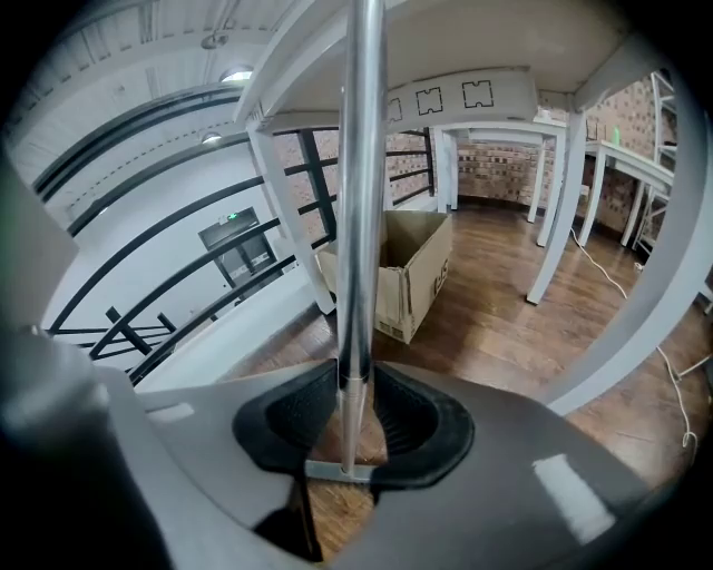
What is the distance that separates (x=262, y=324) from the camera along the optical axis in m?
0.612

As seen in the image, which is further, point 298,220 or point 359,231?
point 298,220

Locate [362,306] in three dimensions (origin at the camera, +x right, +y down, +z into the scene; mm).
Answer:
(2, 11, 80)

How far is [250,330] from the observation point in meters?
0.581

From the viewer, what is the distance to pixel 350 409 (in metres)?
0.103

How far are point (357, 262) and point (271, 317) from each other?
0.679m

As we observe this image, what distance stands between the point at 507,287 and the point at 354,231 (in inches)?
29.93

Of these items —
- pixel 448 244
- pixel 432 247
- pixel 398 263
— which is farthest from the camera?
pixel 398 263

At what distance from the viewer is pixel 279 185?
385 millimetres

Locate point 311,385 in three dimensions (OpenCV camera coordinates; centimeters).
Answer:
(-2.1, 4.8, 7.0)

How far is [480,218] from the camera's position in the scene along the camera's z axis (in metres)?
1.089

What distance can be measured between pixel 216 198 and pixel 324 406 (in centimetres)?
65.8

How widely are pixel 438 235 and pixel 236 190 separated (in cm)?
66.7

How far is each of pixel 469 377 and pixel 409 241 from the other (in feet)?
1.814

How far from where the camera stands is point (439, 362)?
412 millimetres

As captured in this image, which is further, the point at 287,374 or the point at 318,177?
the point at 318,177

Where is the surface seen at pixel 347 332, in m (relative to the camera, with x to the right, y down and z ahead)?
(-0.005, 0.026, 0.085)

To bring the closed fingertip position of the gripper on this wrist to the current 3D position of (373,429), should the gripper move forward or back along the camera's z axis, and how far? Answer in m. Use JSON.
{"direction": "forward", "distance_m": 0.205}

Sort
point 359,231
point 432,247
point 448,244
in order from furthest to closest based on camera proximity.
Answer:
point 448,244
point 432,247
point 359,231

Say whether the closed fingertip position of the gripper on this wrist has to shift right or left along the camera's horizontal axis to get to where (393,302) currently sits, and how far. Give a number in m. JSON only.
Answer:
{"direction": "right", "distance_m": 0.087}

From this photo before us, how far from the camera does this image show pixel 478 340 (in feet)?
1.392

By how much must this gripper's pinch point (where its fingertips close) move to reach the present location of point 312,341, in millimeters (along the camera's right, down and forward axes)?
(-155, 156, 469)

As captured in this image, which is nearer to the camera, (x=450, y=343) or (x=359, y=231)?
(x=359, y=231)

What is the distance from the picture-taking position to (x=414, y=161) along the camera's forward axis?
1.586m

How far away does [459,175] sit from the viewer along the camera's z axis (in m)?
1.328

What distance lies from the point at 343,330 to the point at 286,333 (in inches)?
25.07

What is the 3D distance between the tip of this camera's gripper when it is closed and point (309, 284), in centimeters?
50.2
